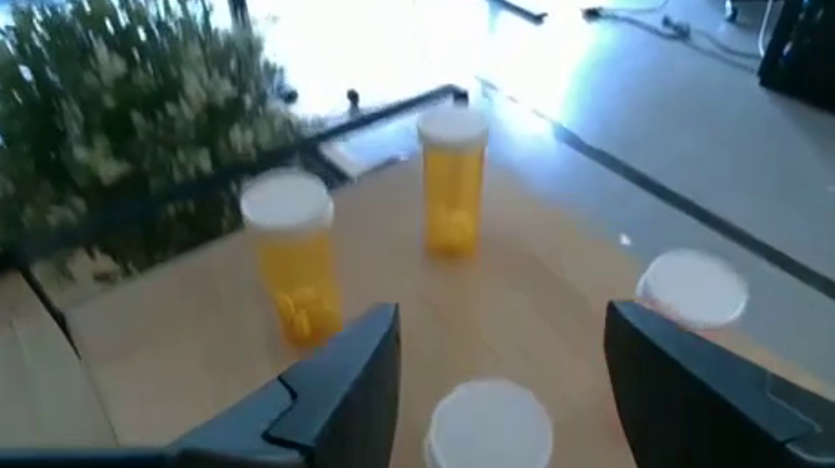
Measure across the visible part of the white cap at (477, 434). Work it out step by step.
True span ~ 2.6 cm
Edges: (431, 419), (548, 458)
Span in pixels = sqrt((548 - 431)**2 + (458 - 419)**2) = 123 px
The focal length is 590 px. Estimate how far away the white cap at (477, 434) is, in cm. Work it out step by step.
Depth = focal length * true span / span in pixels = 590 * 2.6 / 123 = 12.5 cm
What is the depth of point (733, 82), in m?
2.439
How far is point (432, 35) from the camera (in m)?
2.704
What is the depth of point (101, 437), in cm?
34.2
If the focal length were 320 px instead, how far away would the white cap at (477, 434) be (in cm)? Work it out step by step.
Depth = focal length * true span / span in pixels = 320 * 2.6 / 123 = 6.8 cm
